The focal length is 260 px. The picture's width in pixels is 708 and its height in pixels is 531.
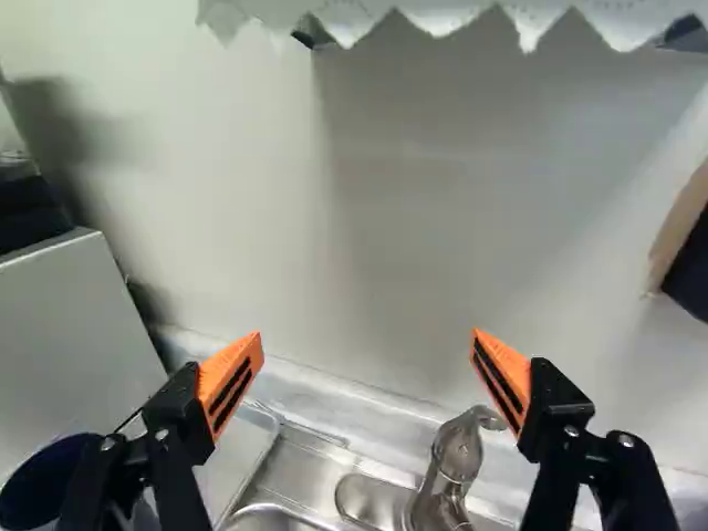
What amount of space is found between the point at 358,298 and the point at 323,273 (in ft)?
0.185

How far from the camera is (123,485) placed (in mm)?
100

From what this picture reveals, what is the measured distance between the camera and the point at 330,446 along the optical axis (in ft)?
1.403

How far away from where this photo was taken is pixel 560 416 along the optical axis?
10.4 centimetres

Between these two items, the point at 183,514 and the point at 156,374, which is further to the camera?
the point at 156,374

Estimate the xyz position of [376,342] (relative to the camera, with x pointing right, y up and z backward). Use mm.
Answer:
(18, -93, -375)

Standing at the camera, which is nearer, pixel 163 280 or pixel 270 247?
pixel 270 247

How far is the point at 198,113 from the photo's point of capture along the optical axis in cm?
29.8

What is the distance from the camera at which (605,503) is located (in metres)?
0.096

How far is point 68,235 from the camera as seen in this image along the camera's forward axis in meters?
0.318

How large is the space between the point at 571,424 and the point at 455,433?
173mm

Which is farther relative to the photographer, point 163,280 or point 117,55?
point 163,280

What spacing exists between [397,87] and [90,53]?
15.16 inches

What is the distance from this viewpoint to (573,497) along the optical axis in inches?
3.23

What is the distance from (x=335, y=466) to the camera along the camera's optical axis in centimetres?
40.3

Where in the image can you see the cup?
(44, 481)

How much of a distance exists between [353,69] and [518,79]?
0.137 meters

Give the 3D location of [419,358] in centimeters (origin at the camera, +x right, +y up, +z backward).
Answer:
(7.7, -11.4, -36.6)
